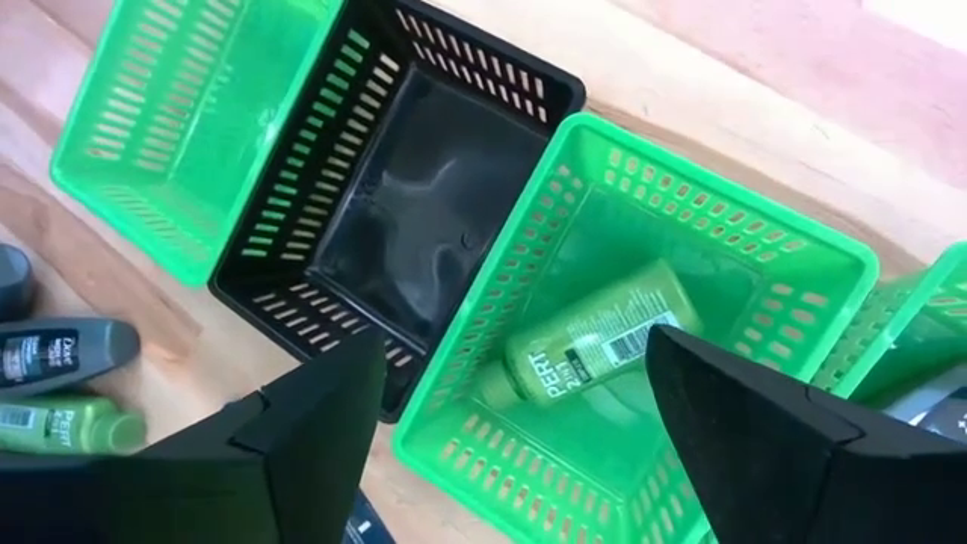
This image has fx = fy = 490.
Is the green bottle at (597, 351) left or right of the robot hand?
[A] left
[B] right
=> B
How much farther forward along the gripper's axis is the green bottle at (597, 351) than the fingertips?
[A] 4.2 centimeters
[B] 8.3 centimeters
[C] 2.1 centimeters
=> B
